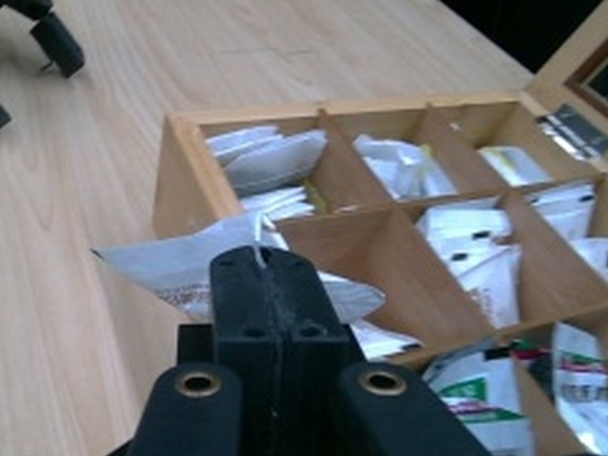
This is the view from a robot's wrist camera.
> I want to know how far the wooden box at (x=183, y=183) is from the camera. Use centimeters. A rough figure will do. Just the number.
25
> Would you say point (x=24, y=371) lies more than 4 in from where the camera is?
Yep.
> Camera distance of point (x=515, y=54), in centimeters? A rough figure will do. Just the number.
167
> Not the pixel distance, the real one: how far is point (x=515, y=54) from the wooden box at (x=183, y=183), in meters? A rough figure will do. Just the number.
1.63
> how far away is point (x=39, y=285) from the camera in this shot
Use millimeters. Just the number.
254
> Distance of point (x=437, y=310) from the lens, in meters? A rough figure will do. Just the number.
0.23
